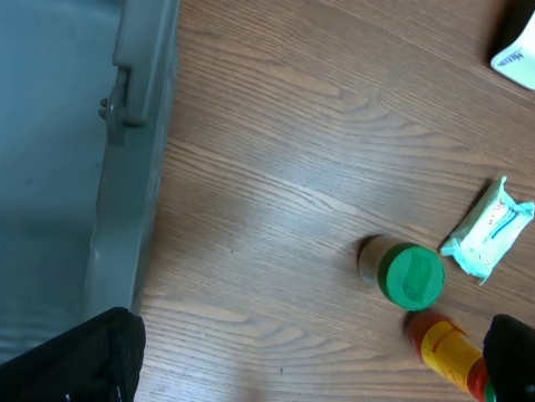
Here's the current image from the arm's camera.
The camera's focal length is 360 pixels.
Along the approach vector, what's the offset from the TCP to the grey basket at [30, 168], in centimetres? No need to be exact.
roughly 26 cm
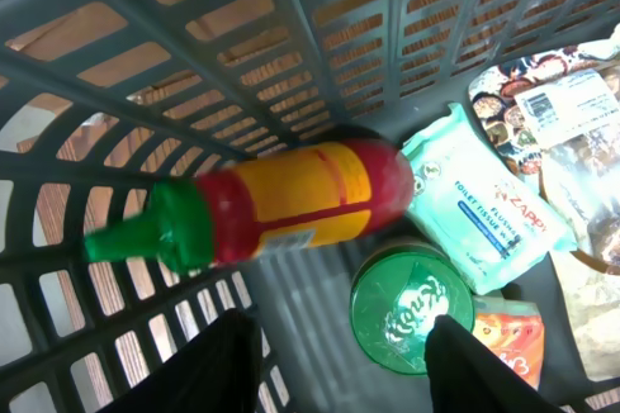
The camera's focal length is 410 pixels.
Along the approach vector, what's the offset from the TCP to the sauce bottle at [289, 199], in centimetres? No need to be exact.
roughly 10 cm
